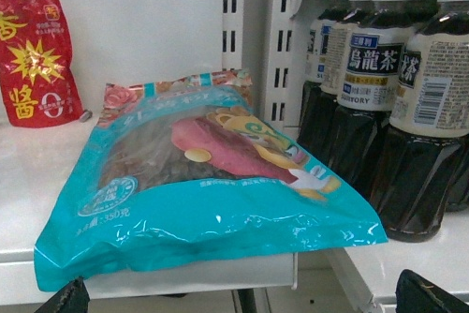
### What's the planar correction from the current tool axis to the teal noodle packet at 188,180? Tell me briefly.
Move the gripper 1.9 cm left and 3.7 cm down.

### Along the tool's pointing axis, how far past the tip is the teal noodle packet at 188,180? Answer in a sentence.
Along the tool axis, the teal noodle packet at 188,180 sits beyond the tool tip by 14.6 cm.

